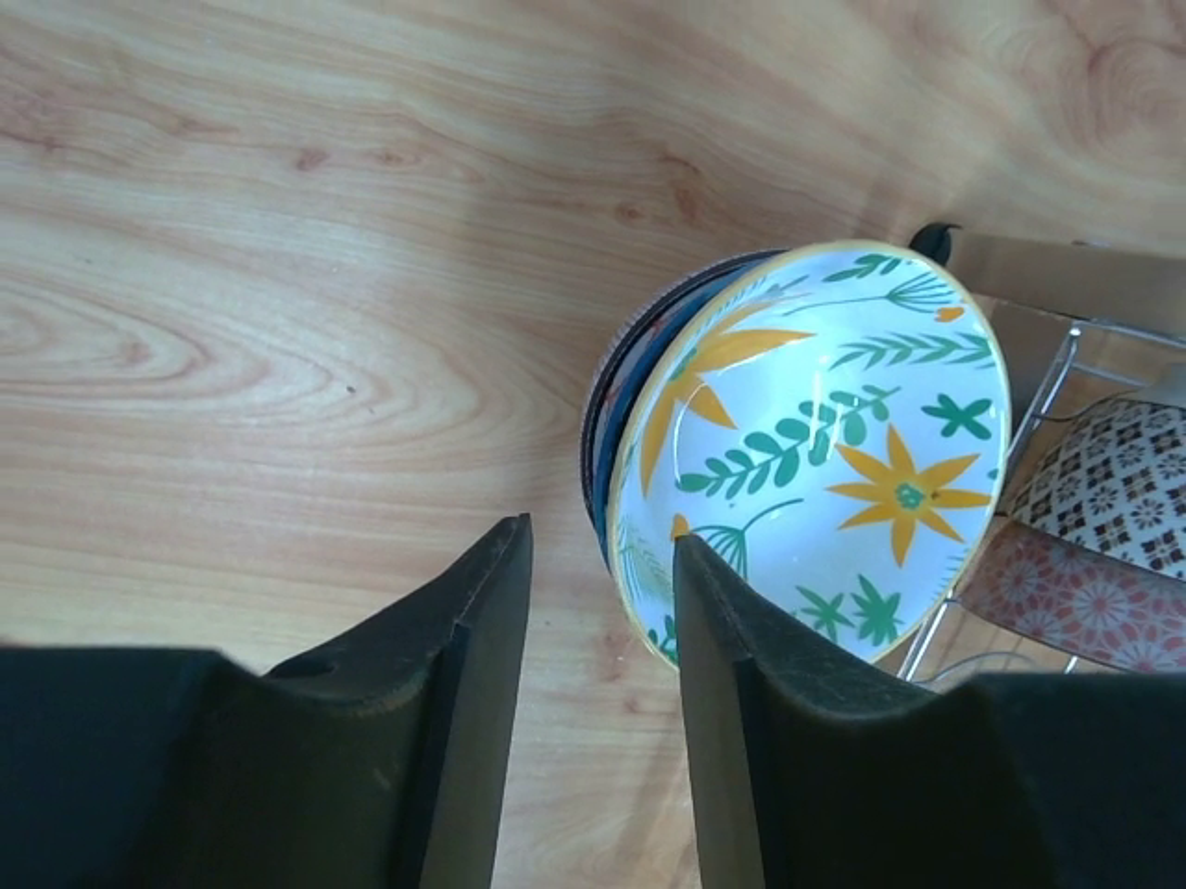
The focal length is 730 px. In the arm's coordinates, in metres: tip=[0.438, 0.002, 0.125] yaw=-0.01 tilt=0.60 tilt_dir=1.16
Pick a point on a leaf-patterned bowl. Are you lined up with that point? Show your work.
Leaf-patterned bowl: at (818, 426)
Spot straight below the gripper: (524, 403)
Gap right in the image ≈ 0.088 m
Gap up in the image ≈ 0.000 m
Image right, in the arm's axes = (cos(yaw), sin(yaw)) = (cos(-0.01), sin(-0.01)) = (1.000, -0.010)
Image up, in the arm's axes = (-sin(yaw), cos(yaw)) = (0.010, 1.000)
Move = gap right × image right + gap up × image up = 0.088 × (1.000, -0.010) + 0.000 × (0.010, 1.000) = (0.088, -0.001) m
Goal = tip + move = (0.438, 0.002) + (0.088, -0.001) = (0.526, 0.001) m
Distance to move = √(0.088² + (-0.001)²) = 0.088 m
Lined up (within 0.02 m)? 0.088 ≥ 0.02, so no
